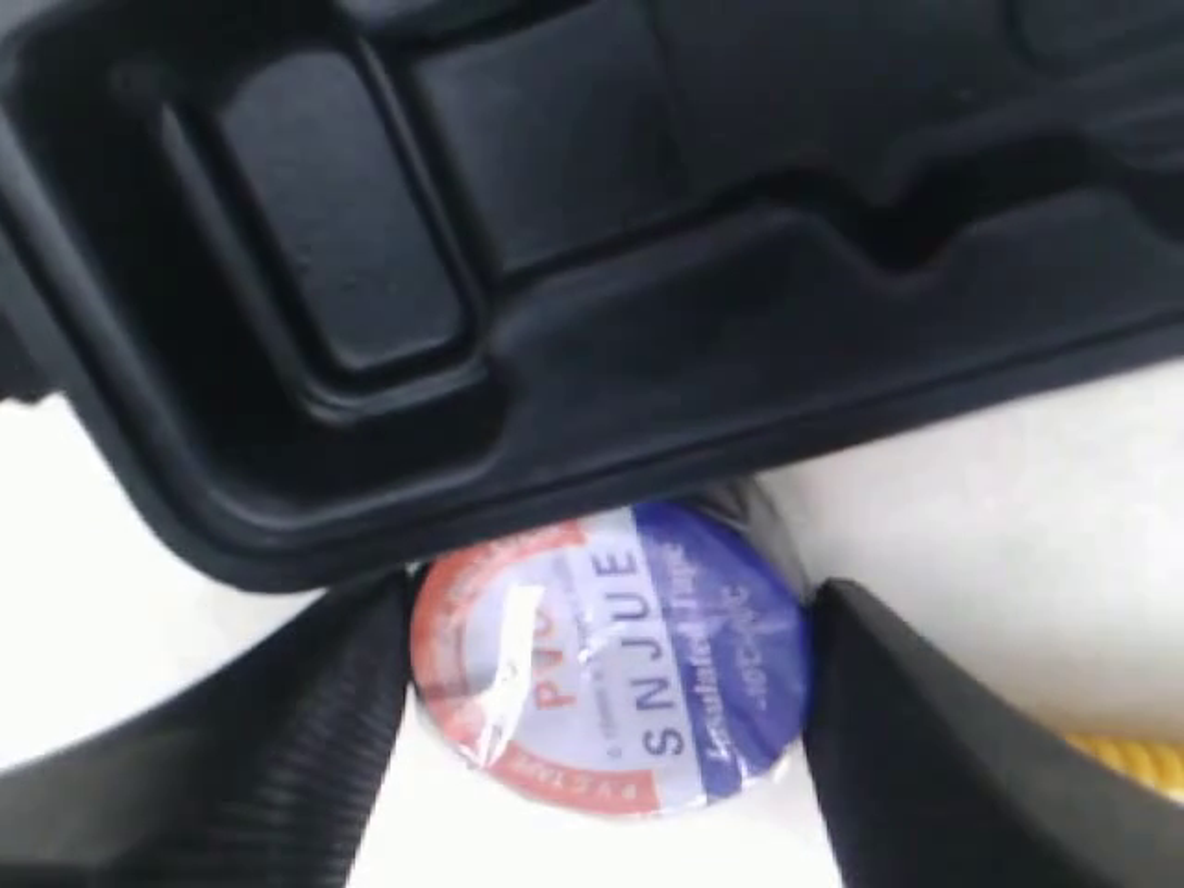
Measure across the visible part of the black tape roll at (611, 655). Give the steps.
Physical size ~ 4.6 cm
Opposite edges: (428, 714), (802, 621)
Apparent size = sqrt((802 - 428)**2 + (714 - 621)**2) = 385 px
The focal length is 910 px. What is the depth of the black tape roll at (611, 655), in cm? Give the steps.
Distance from the camera = focal length * physical size / apparent size = 910 * 4.6 / 385 = 10.9 cm
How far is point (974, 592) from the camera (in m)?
0.124
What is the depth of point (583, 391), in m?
0.092
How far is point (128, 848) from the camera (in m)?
0.054
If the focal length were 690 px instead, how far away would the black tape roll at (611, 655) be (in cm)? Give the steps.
Distance from the camera = focal length * physical size / apparent size = 690 * 4.6 / 385 = 8.2 cm
